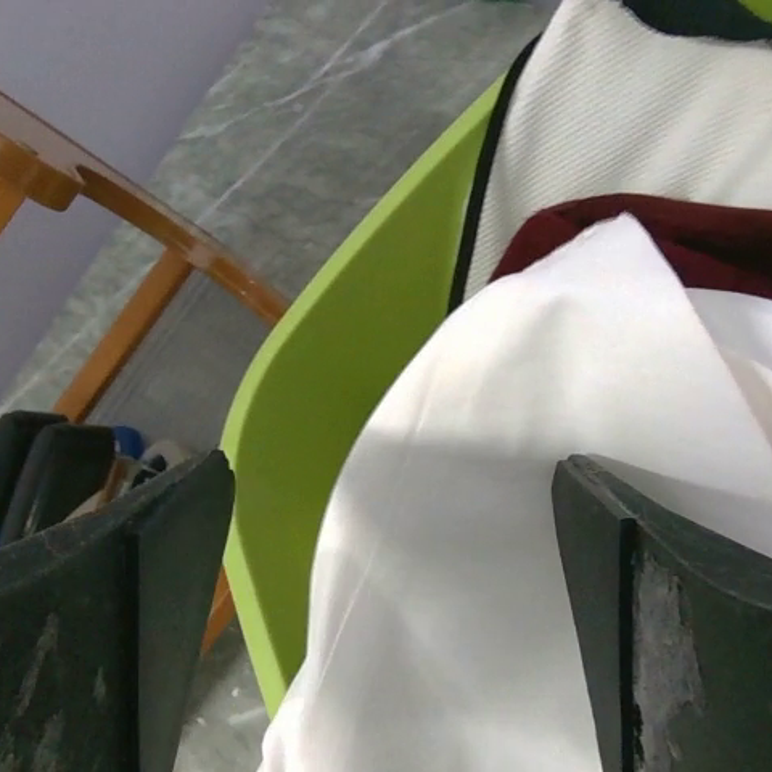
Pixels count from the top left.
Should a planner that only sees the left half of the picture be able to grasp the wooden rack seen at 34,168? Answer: yes
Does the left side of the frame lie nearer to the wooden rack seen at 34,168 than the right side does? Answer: yes
